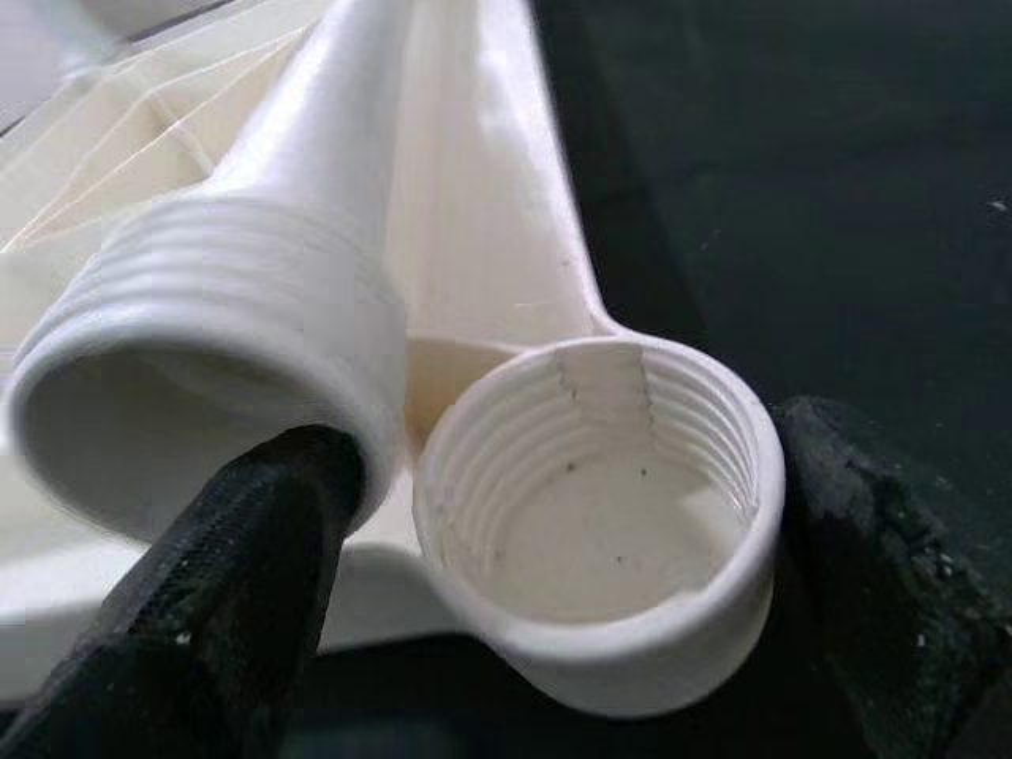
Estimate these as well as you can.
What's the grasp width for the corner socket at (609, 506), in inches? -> 1.9in
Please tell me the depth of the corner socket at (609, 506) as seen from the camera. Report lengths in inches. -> 4.8in
